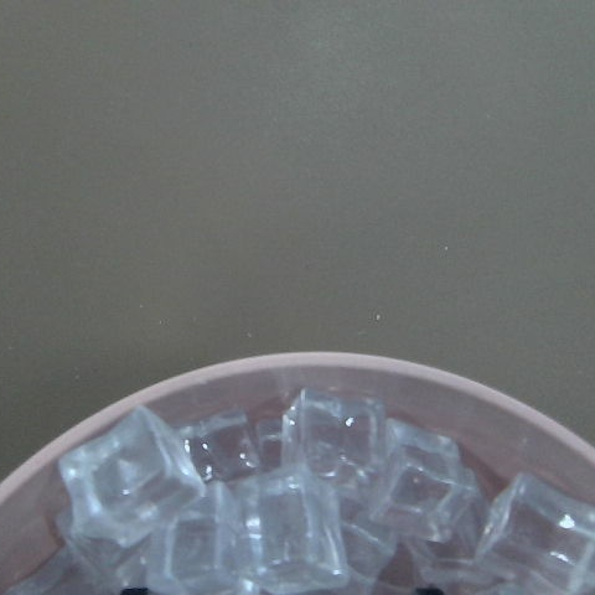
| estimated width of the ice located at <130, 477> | 3.4 cm |
